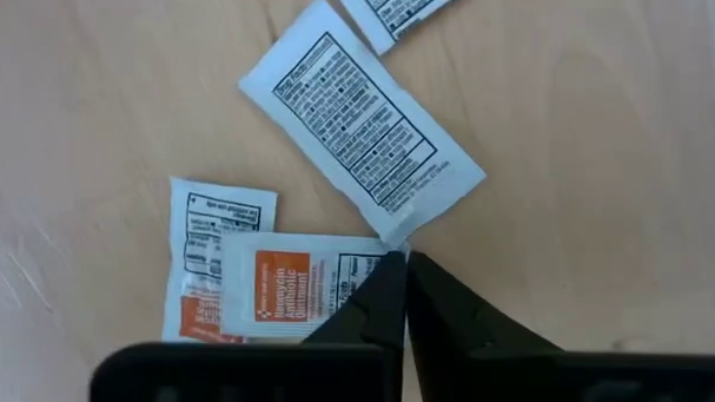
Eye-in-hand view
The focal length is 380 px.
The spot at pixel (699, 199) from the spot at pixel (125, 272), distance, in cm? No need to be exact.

16

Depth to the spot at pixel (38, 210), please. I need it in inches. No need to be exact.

5

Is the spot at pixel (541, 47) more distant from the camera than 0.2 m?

No

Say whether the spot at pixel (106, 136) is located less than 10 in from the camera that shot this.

Yes

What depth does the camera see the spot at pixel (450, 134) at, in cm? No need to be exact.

10

